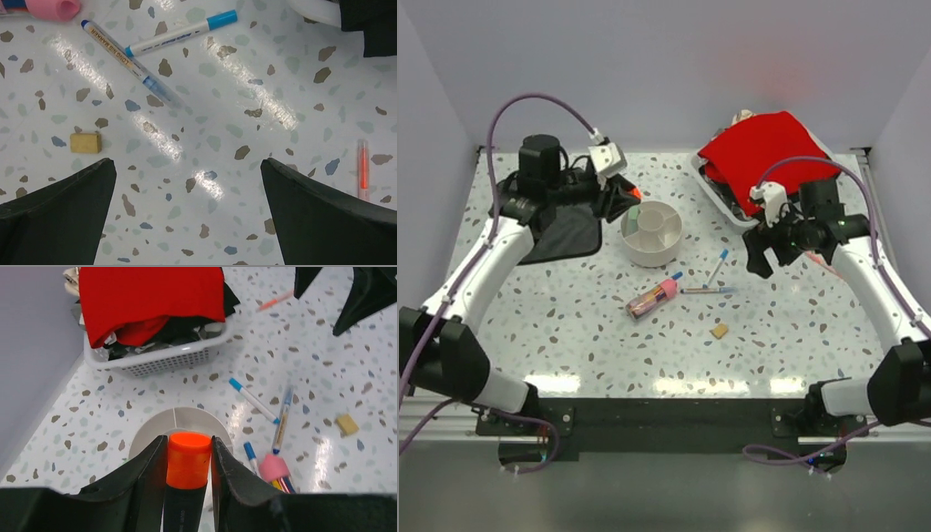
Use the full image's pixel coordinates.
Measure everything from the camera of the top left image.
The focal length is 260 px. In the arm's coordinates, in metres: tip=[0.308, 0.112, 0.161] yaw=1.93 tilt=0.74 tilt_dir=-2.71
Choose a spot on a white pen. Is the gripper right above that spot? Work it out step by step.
White pen: at (181, 31)
Where the gripper would land: (197, 129)
Gap right in the image ≈ -0.017 m
Gap up in the image ≈ 0.106 m
Image right, in the arm's axes = (cos(yaw), sin(yaw)) = (cos(1.93), sin(1.93)) = (-0.352, 0.936)
Image up, in the arm's axes = (-sin(yaw), cos(yaw)) = (-0.936, -0.352)
Move = gap right × image right + gap up × image up = -0.017 × (-0.352, 0.936) + 0.106 × (-0.936, -0.352) = (-0.093, -0.053) m
Target = tip + move = (0.308, 0.112) + (-0.093, -0.053) = (0.215, 0.059) m
Length of the move = √((-0.093)² + (-0.053)²) = 0.107 m
Lined up (within 0.02 m)? 0.107 ≥ 0.02, so no
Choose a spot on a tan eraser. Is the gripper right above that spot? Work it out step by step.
Tan eraser: at (85, 143)
Where the gripper would land: (197, 129)
Gap right in the image ≈ -0.128 m
Gap up in the image ≈ -0.016 m
Image right, in the arm's axes = (cos(yaw), sin(yaw)) = (cos(1.93), sin(1.93)) = (-0.352, 0.936)
Image up, in the arm's axes = (-sin(yaw), cos(yaw)) = (-0.936, -0.352)
Move = gap right × image right + gap up × image up = -0.128 × (-0.352, 0.936) + (-0.016) × (-0.936, -0.352) = (0.060, -0.114) m
Target = tip + move = (0.308, 0.112) + (0.060, -0.114) = (0.368, -0.002) m
Length of the move = √(0.060² + (-0.114)²) = 0.129 m
Lined up (within 0.02 m)? 0.129 ≥ 0.02, so no
